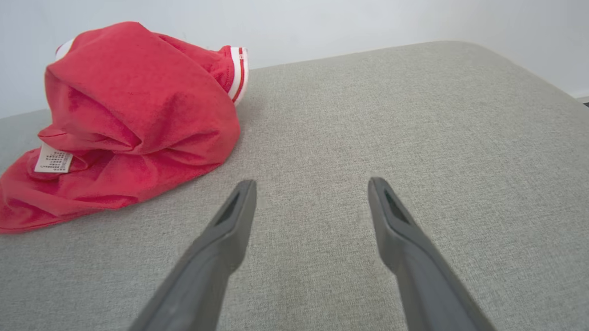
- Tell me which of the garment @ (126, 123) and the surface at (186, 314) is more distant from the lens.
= garment @ (126, 123)
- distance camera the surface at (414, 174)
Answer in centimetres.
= 22.7
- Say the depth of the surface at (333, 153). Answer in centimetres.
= 25.9
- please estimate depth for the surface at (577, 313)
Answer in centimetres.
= 14.1
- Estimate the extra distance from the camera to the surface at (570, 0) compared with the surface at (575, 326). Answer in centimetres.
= 43.6
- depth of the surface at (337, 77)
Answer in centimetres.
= 38.3
